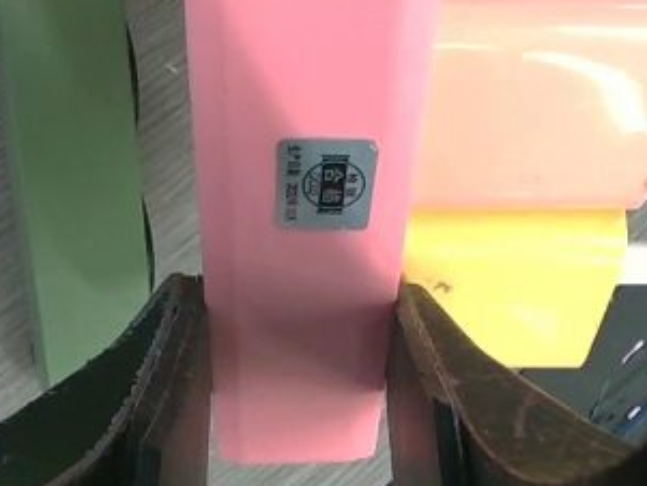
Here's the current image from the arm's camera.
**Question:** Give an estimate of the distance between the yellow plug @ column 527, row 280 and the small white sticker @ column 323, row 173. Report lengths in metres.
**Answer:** 0.056

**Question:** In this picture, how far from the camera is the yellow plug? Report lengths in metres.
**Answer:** 0.150

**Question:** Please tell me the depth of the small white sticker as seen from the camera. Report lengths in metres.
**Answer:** 0.112

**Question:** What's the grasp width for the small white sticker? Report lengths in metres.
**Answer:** 0.013

